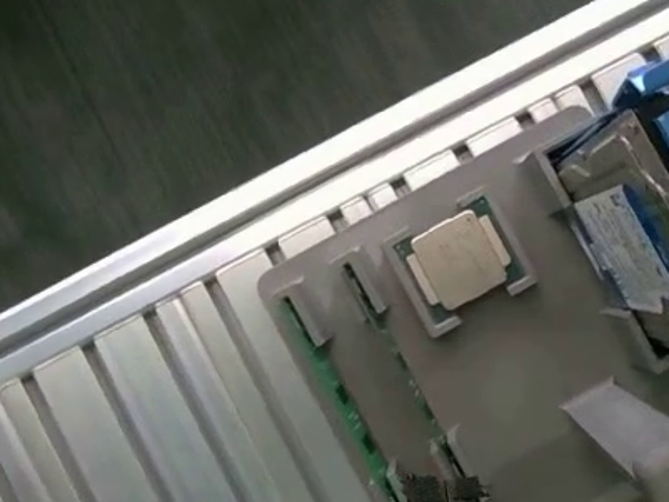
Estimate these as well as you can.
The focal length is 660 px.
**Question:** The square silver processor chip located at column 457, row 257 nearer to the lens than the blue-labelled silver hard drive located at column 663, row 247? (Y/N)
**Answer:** N

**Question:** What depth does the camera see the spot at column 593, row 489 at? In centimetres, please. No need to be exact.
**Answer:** around 34 cm

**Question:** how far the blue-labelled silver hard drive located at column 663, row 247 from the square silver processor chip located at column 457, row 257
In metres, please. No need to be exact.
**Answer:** around 0.12 m

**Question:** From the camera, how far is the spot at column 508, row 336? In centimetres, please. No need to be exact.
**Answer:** around 35 cm

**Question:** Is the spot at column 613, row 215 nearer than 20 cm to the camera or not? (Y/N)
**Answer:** N

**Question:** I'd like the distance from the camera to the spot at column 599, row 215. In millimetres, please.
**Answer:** around 285 mm

